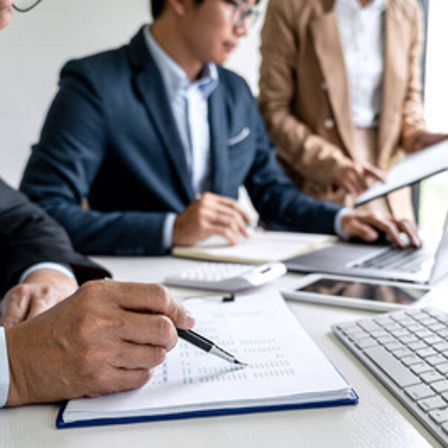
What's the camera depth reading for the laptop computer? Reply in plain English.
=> Maybe 112.9 centimeters.
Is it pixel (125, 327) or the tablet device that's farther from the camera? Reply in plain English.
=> My answer is the tablet device.
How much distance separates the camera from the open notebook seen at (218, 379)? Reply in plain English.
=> That's 70.8 centimeters.
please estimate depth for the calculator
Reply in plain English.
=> Looks like 101.1 centimeters.
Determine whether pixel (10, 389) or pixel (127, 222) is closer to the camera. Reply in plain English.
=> Pixel (10, 389) is in front.
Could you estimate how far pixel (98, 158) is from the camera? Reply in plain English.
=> Approximately 143.5 centimeters.
